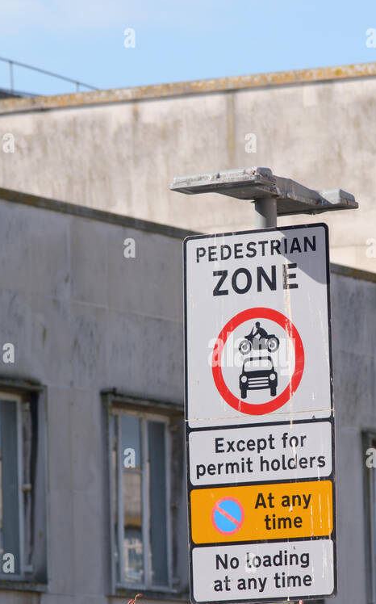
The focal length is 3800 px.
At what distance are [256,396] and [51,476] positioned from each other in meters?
26.4

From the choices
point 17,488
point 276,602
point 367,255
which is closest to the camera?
point 276,602

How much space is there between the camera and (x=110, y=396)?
44508mm

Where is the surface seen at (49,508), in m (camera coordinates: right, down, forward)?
(-1.55, 2.31, 42.52)

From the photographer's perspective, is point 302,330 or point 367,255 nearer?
point 302,330

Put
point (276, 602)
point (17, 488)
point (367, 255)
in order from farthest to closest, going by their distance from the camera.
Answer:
point (367, 255) → point (17, 488) → point (276, 602)

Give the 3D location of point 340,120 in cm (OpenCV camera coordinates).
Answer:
(267, -318, 6675)

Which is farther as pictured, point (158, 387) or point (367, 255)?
point (367, 255)

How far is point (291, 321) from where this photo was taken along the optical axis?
16.4 meters

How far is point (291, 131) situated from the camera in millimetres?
67319

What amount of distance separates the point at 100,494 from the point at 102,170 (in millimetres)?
25491

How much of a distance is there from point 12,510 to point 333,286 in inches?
433

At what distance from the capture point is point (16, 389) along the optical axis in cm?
4234

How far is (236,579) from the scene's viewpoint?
16.2 meters

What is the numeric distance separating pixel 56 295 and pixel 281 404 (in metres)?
27.3

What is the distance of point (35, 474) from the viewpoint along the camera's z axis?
42.6 metres

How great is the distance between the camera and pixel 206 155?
67772 millimetres

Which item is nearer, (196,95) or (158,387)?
(158,387)

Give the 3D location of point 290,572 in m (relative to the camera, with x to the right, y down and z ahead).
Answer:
(0.43, 1.14, 16.00)

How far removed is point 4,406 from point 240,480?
26.1 meters

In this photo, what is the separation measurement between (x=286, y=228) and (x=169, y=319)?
1194 inches

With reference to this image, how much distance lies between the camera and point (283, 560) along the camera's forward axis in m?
16.0

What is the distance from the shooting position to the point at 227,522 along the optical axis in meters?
16.4
